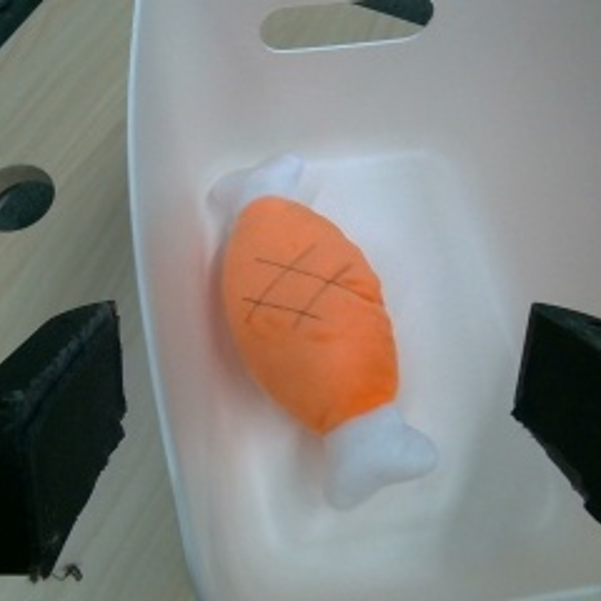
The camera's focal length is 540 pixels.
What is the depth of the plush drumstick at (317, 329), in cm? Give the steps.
True size ≈ 6.9 cm
Edges: (244, 362), (381, 301)
Size in pixels = √((381 − 244)² + (362 − 301)²) = 150 px
Distance from the camera = focal length × true size ÷ size in pixels = 540 × 6.9 ÷ 150 = 24.8 cm
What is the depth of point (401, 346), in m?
0.29
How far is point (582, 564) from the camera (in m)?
0.25
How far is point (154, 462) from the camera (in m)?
0.27
